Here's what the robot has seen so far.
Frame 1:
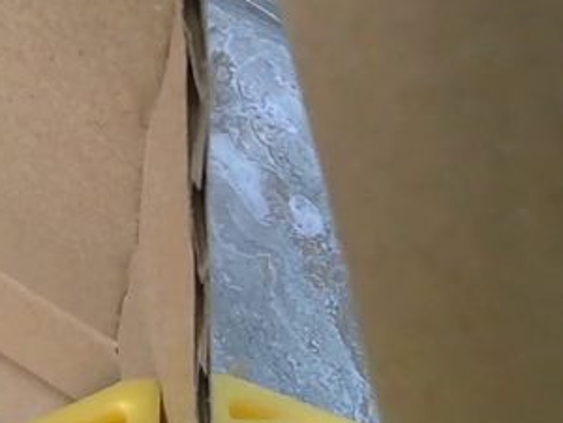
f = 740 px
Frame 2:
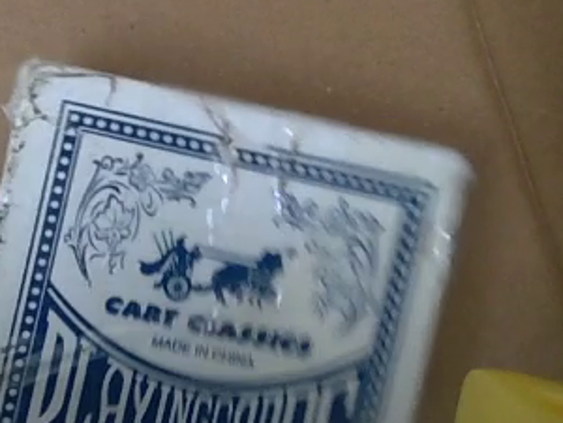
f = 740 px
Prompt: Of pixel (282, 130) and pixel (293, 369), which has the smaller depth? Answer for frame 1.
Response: pixel (293, 369)

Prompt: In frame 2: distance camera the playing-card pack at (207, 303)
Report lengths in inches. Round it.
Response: about 4 inches

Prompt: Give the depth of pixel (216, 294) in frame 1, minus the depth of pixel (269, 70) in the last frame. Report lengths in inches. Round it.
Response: 5 inches

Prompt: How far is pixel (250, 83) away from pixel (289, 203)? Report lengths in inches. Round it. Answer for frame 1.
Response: about 2 inches

